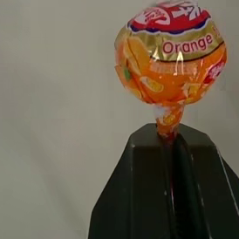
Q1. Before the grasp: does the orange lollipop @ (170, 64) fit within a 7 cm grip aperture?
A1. yes

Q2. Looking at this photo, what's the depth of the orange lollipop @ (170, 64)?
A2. around 7.9 cm

